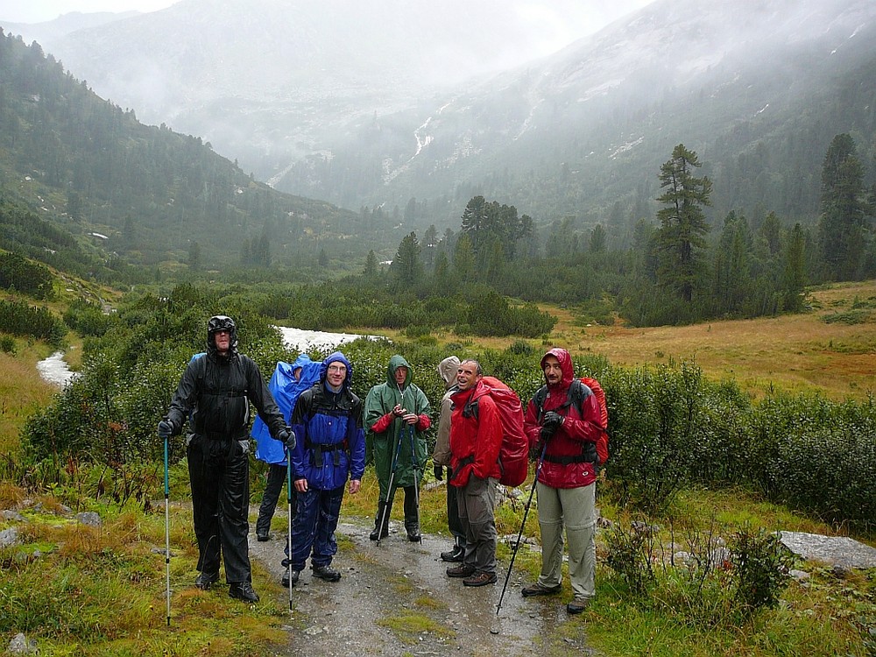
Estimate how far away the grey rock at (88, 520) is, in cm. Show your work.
Opposite edges: (75, 517), (101, 520)
Actual size ~ 26.3 cm
Size in the image = sqrt((101 - 75)**2 + (520 - 517)**2) = 26 px
Focal length ~ 570 px
Distance from the camera = focal length * actual size / size in the image = 570 * 26.3 / 26 = 576.6 cm
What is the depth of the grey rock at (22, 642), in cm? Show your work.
Opposite edges: (6, 647), (37, 647)
Actual size ~ 17.9 cm
Size in the image = 37 - 6 = 31 px
Distance from the camera = focal length * actual size / size in the image = 570 * 17.9 / 31 = 329.1 cm
